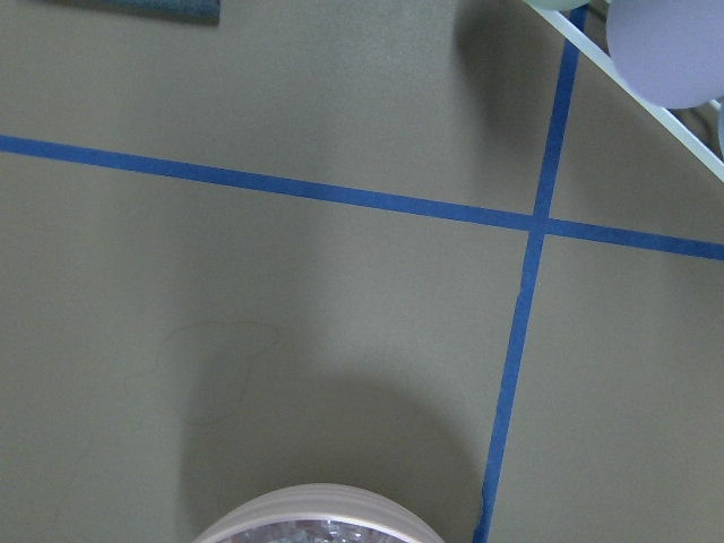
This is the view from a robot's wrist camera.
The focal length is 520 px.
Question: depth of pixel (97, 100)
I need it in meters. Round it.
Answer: Roughly 0.32 meters from the viewpoint.

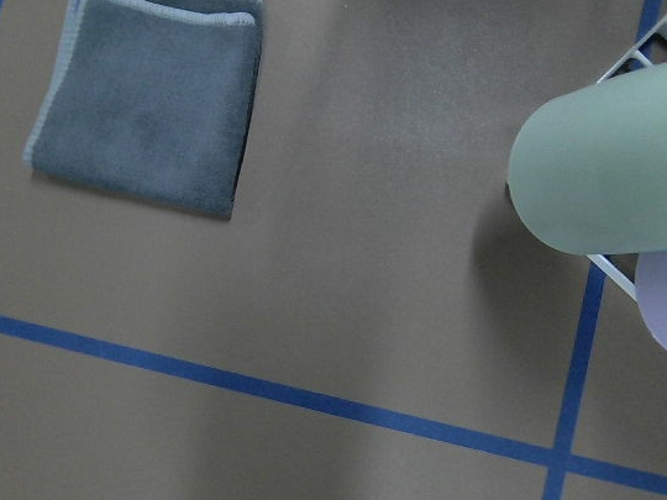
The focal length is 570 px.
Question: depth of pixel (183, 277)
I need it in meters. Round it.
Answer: Roughly 0.34 meters from the viewpoint.

